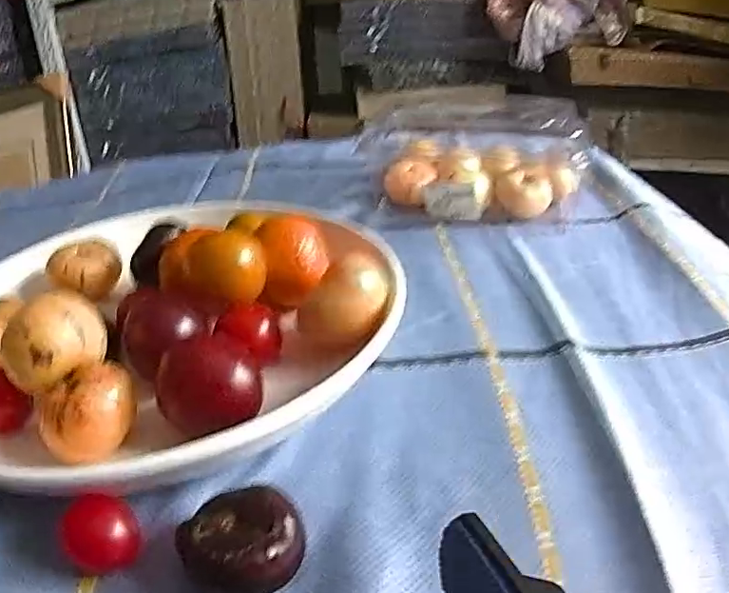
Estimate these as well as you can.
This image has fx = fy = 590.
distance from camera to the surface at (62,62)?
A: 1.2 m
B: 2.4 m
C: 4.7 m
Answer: A
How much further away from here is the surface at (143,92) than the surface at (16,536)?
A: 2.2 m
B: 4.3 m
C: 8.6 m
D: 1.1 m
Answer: D
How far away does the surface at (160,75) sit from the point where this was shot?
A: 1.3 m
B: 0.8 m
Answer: A
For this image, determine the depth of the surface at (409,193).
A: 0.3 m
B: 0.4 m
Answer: B
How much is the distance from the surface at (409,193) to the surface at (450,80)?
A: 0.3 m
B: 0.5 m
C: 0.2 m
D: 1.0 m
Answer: D
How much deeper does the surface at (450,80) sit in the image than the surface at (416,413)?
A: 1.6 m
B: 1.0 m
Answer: B
